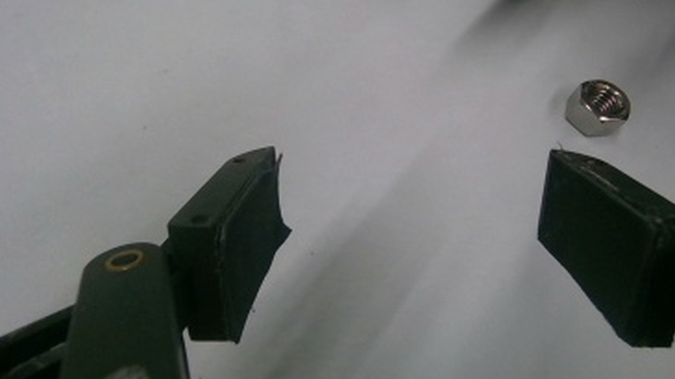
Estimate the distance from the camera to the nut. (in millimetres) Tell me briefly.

Depth: 162 mm.

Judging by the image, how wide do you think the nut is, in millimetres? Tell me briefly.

roughly 23 mm

